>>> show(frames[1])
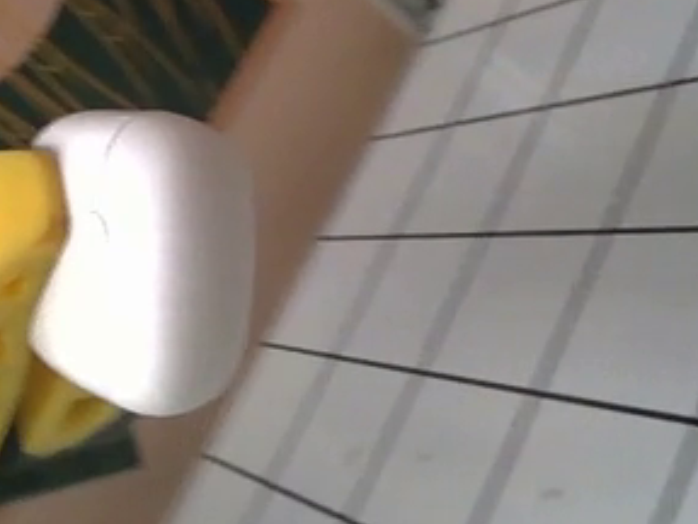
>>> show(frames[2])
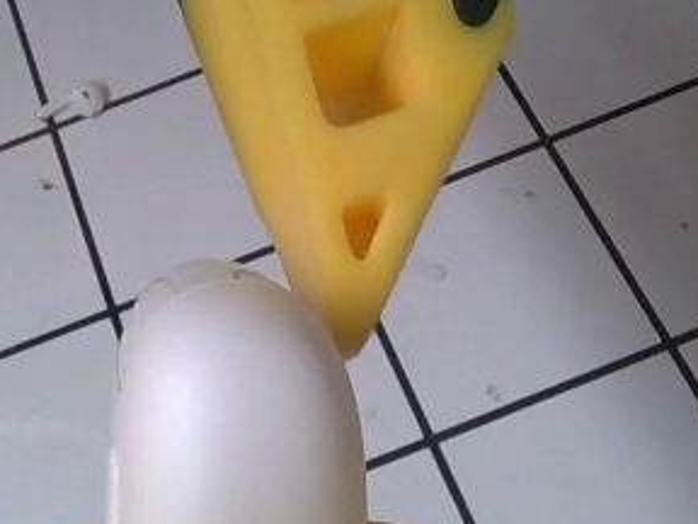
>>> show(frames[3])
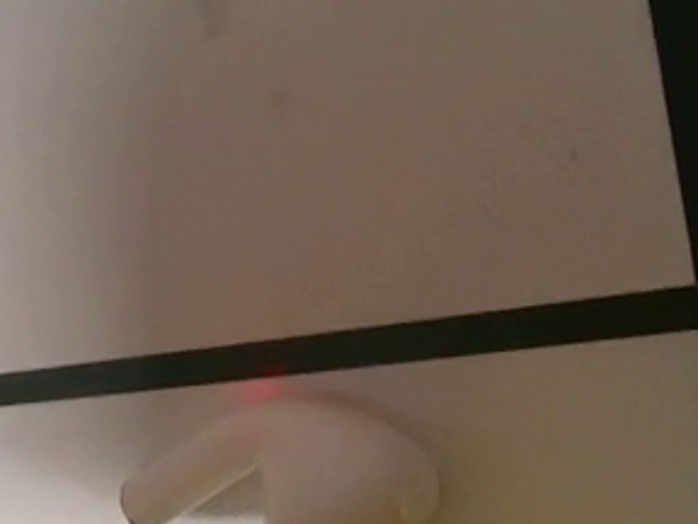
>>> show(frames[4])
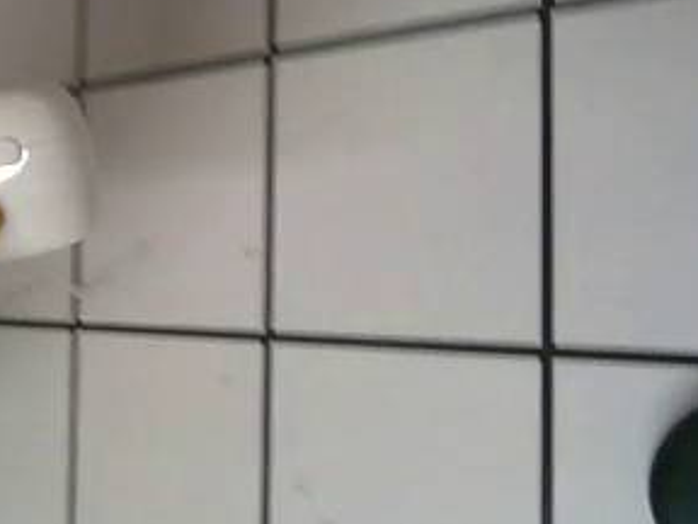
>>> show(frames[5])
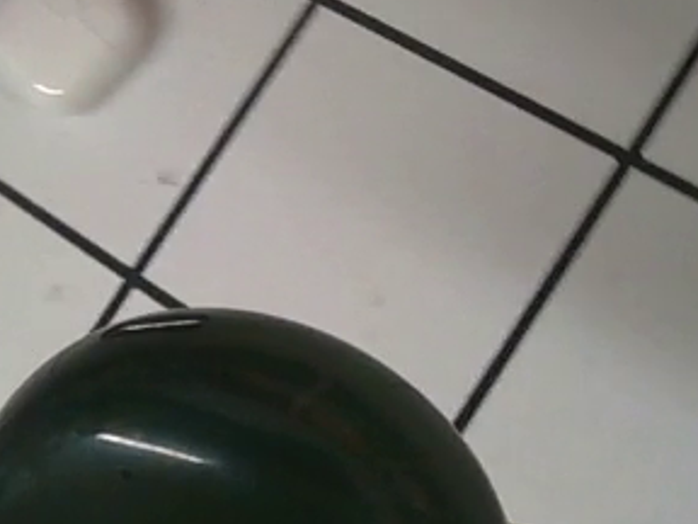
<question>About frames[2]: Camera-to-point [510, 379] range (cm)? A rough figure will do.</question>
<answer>38 cm</answer>
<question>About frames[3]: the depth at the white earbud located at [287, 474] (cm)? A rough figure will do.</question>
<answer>10 cm</answer>
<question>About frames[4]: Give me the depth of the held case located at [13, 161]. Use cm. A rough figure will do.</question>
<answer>22 cm</answer>
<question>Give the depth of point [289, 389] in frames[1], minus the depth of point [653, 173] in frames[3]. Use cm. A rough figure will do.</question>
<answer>63 cm</answer>
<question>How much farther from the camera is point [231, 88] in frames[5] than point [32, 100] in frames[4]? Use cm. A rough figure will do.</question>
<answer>6 cm</answer>
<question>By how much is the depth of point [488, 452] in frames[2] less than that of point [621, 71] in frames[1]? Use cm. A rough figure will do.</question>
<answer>25 cm</answer>
